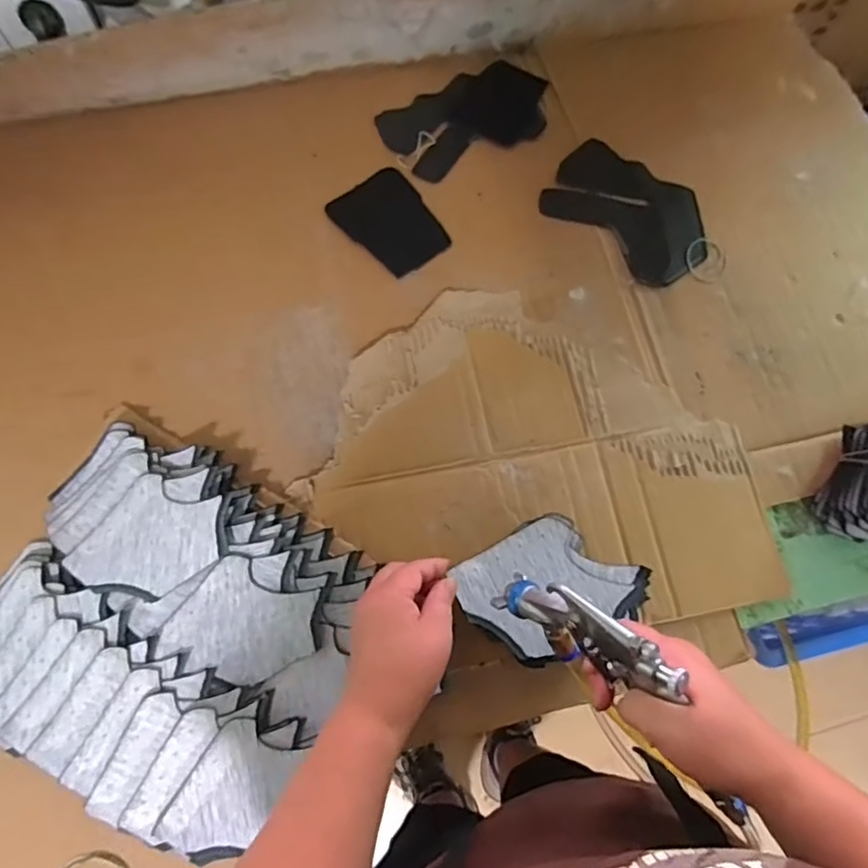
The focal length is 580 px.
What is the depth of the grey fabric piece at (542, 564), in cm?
47.0
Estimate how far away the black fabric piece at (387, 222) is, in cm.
64.3
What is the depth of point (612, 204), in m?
0.655
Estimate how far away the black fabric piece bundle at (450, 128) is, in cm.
70.3
